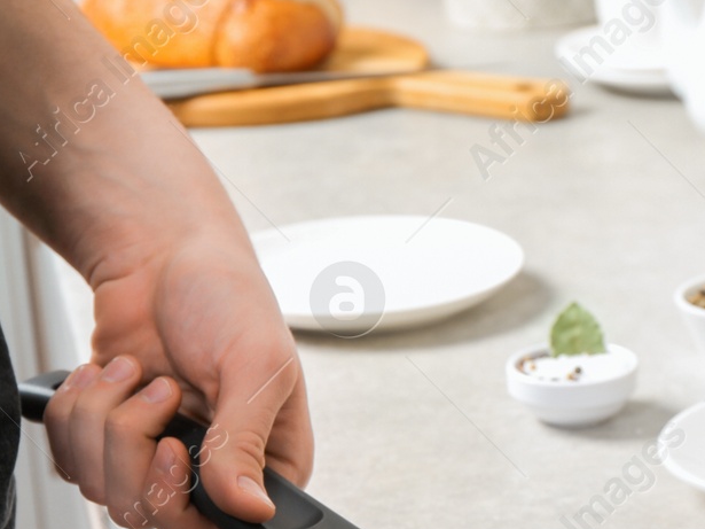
Depth estimate for the baguette bread at pixel (213, 15), please. Answer in metres. Answer: Seen from the camera, the baguette bread at pixel (213, 15) lies at a depth of 1.727 meters.
Give me the direct distance from the baguette bread at pixel (213, 15) to point (453, 454). Answer in metres. Answer: A string stretched from the baguette bread at pixel (213, 15) to point (453, 454) would measure 0.736 meters.
How far from the camera would you say point (465, 515) is, in metres? Answer: Point (465, 515) lies at roughly 1.033 meters from the camera.
Which sits closer to the camera, point (2, 23) or point (453, 454), in this frame? Answer: Comparing point (2, 23) and point (453, 454), the smaller distance from the camera belongs to point (2, 23).
